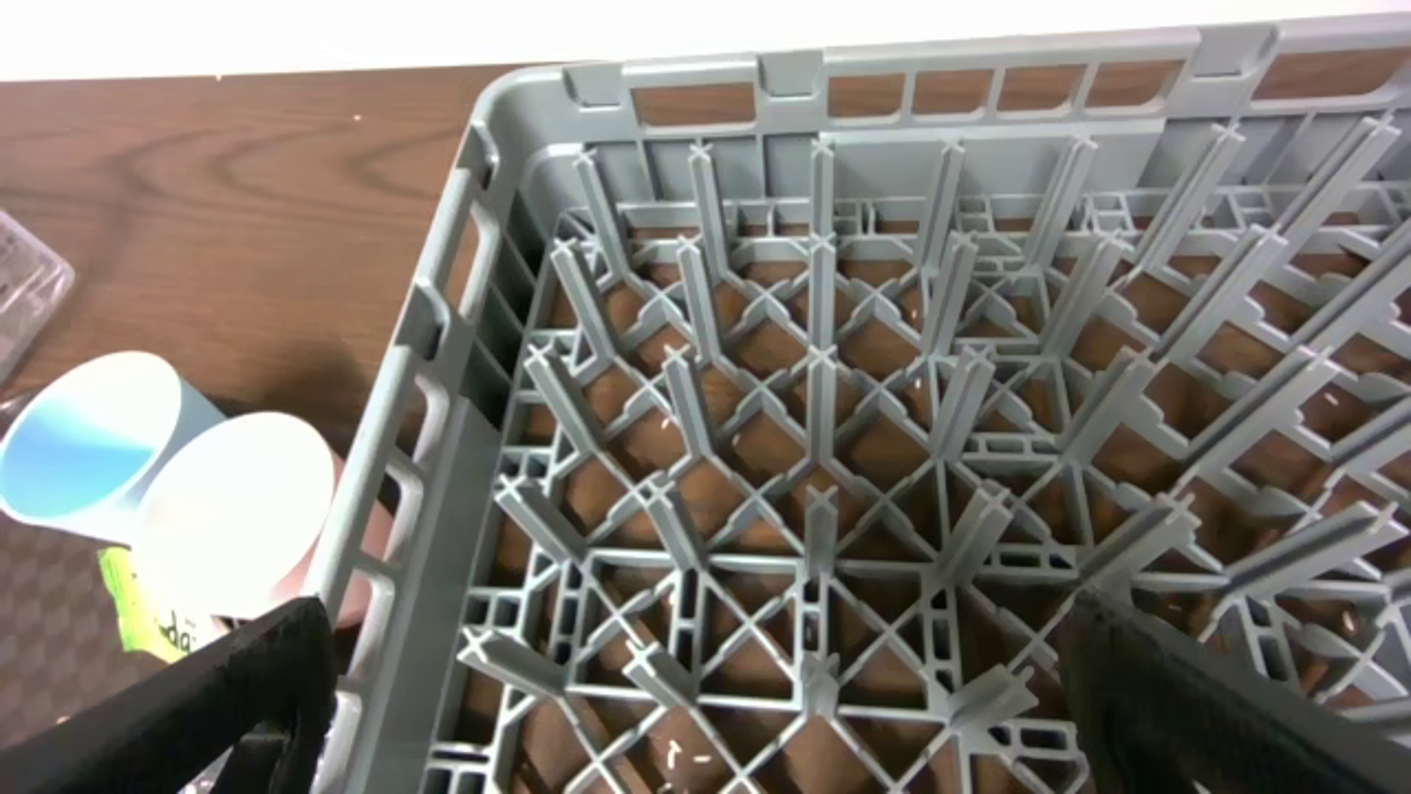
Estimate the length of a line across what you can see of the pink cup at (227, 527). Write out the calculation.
Real span: about 7.5 cm
Edges: (200, 609), (266, 412)
Span in pixels = sqrt((266 - 200)^2 + (609 - 412)^2) = 208 px
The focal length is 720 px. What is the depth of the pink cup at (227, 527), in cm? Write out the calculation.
Distance from the camera = focal length * real span / span in pixels = 720 * 7.5 / 208 = 26.0 cm
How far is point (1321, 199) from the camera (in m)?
0.303
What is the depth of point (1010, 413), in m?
0.311
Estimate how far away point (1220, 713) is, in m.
0.067
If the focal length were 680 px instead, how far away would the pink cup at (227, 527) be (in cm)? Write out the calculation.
Distance from the camera = focal length * real span / span in pixels = 680 * 7.5 / 208 = 24.5 cm
